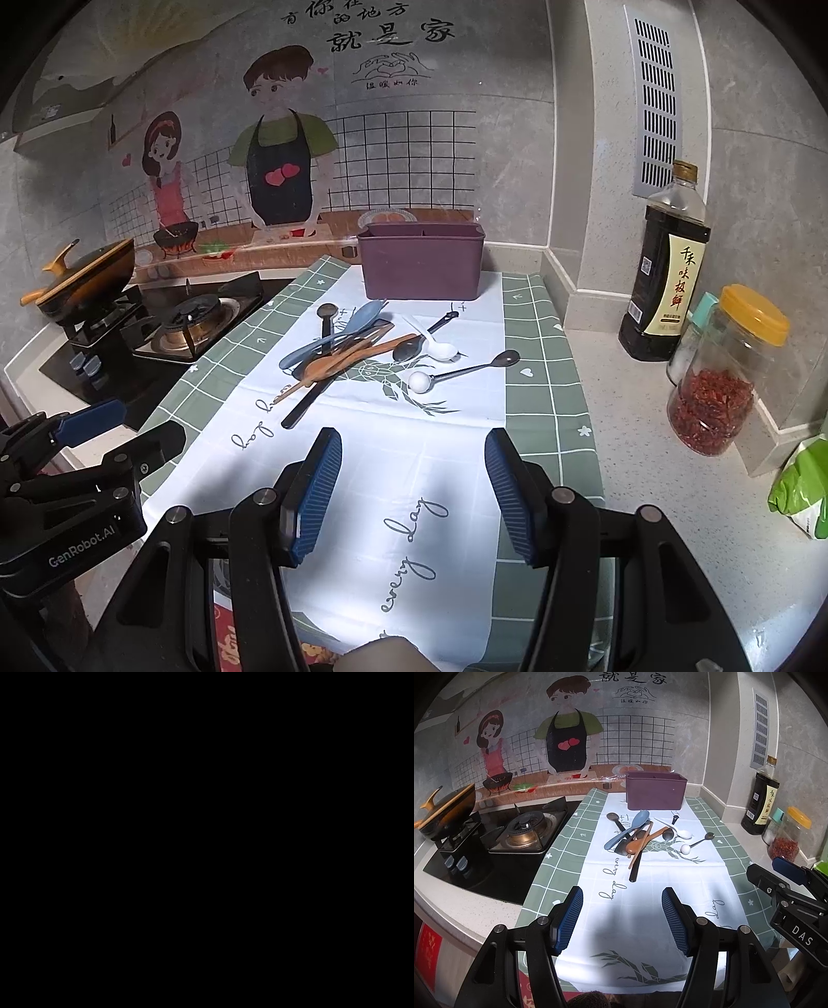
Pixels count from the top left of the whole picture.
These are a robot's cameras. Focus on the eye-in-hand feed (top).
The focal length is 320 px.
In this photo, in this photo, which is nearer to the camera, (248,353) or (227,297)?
(248,353)

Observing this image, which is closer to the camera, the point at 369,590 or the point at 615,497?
the point at 369,590

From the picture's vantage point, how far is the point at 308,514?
7.4cm

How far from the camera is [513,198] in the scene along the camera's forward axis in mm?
517

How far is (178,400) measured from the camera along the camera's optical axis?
11.73 inches

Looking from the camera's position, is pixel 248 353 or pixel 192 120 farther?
pixel 192 120

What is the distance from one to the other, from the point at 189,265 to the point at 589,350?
94.1cm

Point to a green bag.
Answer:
(802, 487)

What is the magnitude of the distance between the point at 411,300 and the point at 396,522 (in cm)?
35.7

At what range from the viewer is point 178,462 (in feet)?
0.791

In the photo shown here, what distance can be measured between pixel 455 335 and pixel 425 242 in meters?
0.143

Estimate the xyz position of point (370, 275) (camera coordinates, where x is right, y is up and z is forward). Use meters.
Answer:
(-0.065, 0.117, 0.483)

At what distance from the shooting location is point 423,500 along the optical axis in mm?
226

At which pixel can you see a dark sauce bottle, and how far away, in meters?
[662,274], 0.285 meters

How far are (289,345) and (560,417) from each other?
1.117 feet

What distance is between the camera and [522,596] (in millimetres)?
154

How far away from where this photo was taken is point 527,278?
55.0 cm

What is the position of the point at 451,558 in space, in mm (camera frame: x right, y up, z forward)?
(26, -144, 185)

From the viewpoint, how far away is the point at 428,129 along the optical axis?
47.0 cm
